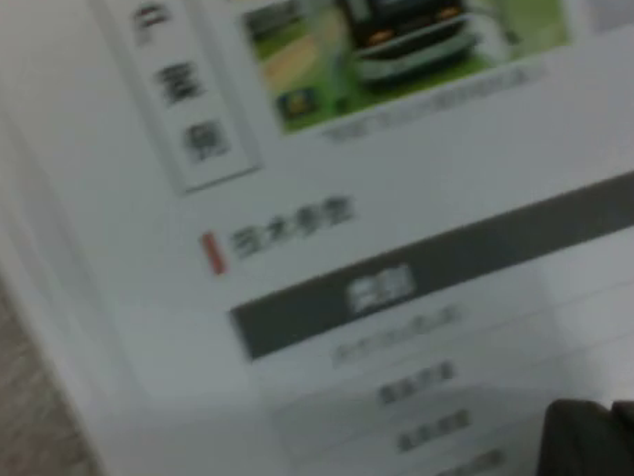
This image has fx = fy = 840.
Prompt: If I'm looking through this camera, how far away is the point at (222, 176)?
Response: Approx. 129 millimeters

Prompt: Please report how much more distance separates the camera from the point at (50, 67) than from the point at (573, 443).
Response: Approx. 23 millimeters

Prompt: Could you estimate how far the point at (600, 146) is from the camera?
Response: Approx. 141 millimeters

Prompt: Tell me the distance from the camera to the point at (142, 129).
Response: Approx. 127 millimeters

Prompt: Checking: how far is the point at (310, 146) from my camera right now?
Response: Approx. 132 millimeters

